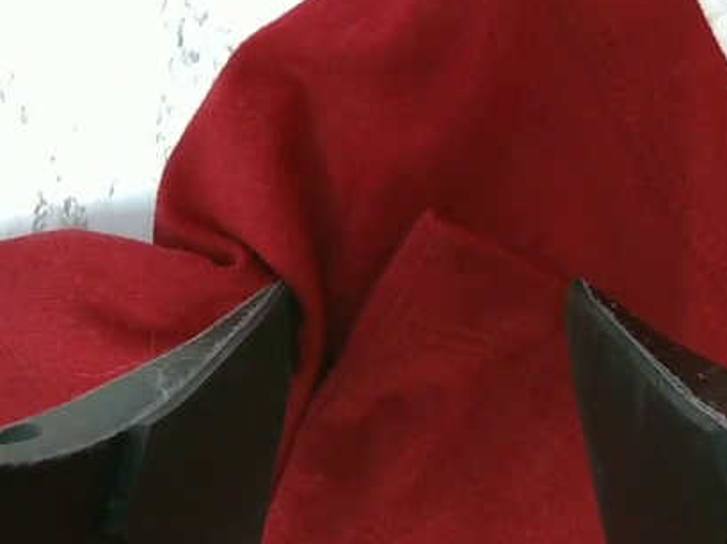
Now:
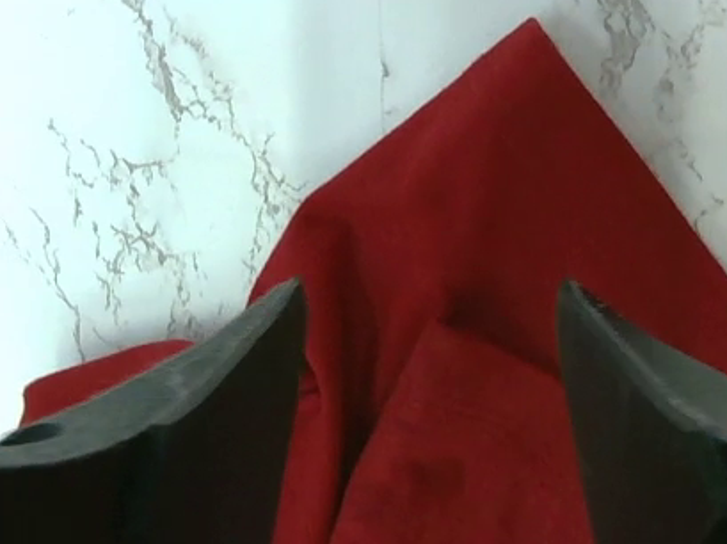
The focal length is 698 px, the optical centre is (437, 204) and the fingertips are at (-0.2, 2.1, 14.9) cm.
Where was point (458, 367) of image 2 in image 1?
[450, 274]
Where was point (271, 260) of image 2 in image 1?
[191, 127]
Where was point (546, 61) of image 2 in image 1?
out of view
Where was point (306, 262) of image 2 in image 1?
[243, 129]
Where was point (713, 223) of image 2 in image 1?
out of view
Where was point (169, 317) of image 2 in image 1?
[37, 197]
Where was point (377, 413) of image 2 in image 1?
[345, 326]
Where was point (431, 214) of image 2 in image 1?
[421, 70]
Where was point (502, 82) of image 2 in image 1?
out of view
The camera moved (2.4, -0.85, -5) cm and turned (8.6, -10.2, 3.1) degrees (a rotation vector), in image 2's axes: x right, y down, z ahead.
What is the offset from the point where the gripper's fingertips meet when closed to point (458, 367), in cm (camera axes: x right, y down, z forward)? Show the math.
Same point in image 1: (450, 274)
Lens distortion: small
Without the rotation = (450, 274) rotated by (-8.6, 10.2, -3.1) degrees = (585, 381)
Parallax in x = 585 - 458 = 127 px
Pixels from centre = 585 - 437 = 148 px
Depth = (focal length * move right - pixels from centre * move ahead) / parallax = (698 * 2.4 - 148 * (-5)) / 127 = (1675.2 - (-740)) / 127 = 2415.2 / 127 = 19.0 cm
Right of the camera = (x - centre x) * depth / focal length = (458 - 437) * 19.0 / 698 = 0.6 cm
Down from the camera = (y - centre y) * depth / focal length = (367 - 204) * 19.0 / 698 = 4.4 cm
From the fingertips = (right, down, depth) - fingertips = (0.6, 4.4, 19.0) - (-0.2, 2.1, 14.9) = (0.8, 2.3, 4.1) cm
Between the fingers? no
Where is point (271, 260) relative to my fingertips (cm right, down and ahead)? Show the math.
Same point in image 1: (191, 127)
Lens distortion: small
Without the rotation = (191, 127) rotated by (-8.6, 10.2, -3.1) degrees = (324, 243)
Parallax in x = 324 - 271 = 53 px
Pixels from centre = 324 - 437 = -113 px
Depth = (focal length * move right - pixels from centre * move ahead) / parallax = (698 * 2.4 - (-113) * (-5)) / 53 = (1675.2 - 565) / 53 = 1110.2 / 53 = 20.9 cm
Right of the camera = (x - centre x) * depth / focal length = (271 - 437) * 20.9 / 698 = -5.0 cm
Down from the camera = (y - centre y) * depth / focal length = (260 - 204) * 20.9 / 698 = 1.7 cm
From the fingertips = (right, down, depth) - fingertips = (-5.0, 1.7, 20.9) - (-0.2, 2.1, 14.9) = (-4.8, -0.4, 6.0) cm
Between the fingers? no
